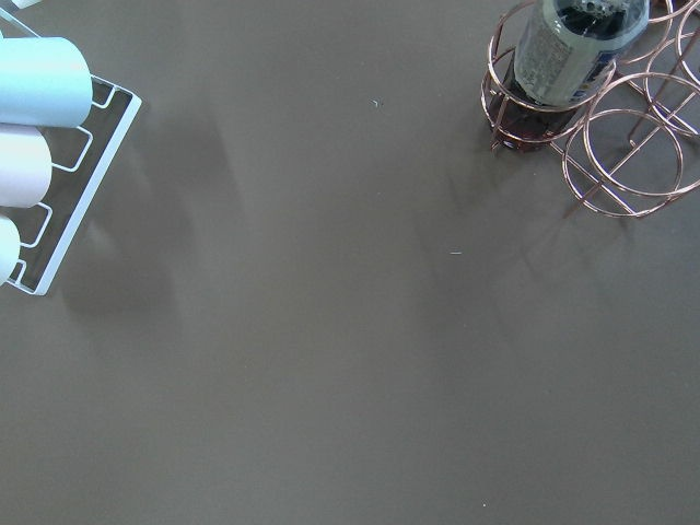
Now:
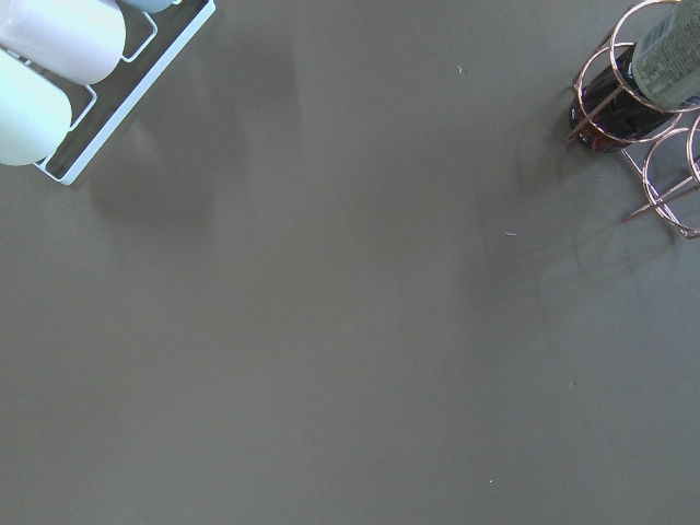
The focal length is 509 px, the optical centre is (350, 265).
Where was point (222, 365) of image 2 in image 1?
[207, 436]
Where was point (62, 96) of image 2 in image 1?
[9, 224]
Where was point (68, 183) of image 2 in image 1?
[42, 293]
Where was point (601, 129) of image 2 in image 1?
[513, 136]
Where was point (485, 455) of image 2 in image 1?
[473, 479]
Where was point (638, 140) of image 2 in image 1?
[558, 135]
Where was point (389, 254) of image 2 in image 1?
[343, 297]
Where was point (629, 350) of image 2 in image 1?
[600, 345]
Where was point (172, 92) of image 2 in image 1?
[117, 188]
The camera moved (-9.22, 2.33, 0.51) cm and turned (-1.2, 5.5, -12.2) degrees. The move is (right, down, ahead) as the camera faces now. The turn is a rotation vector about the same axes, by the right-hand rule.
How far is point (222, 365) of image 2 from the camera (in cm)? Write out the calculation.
In image 1: (207, 436)
Lens distortion: small
Without the rotation = (207, 436) rotated by (1.2, -5.5, 12.2) degrees = (121, 390)
Shift in x = 121 - 222 = -101 px
Pixels from centre = 121 - 350 = -229 px
Depth = (focal length * move right - pixels from centre * move ahead) / shift = (509 * (-9.22) - (-229) * 0.51) / (-101) = (-4692.98 - (-116.79)) / (-101) = -4576.19 / (-101) = 45.3 cm
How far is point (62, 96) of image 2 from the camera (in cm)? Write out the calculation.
In image 1: (9, 224)
Lens distortion: small
Without the rotation = (9, 224) rotated by (1.2, -5.5, 12.2) degrees = (-49, 128)
Shift in x = -49 - 62 = -111 px
Pixels from centre = -49 - 350 = -399 px
Depth = (focal length * move right - pixels from centre * move ahead) / shift = (509 * (-9.22) - (-399) * 0.51) / (-111) = (-4692.98 - (-203.49)) / (-111) = -4489.49 / (-111) = 40.4 cm
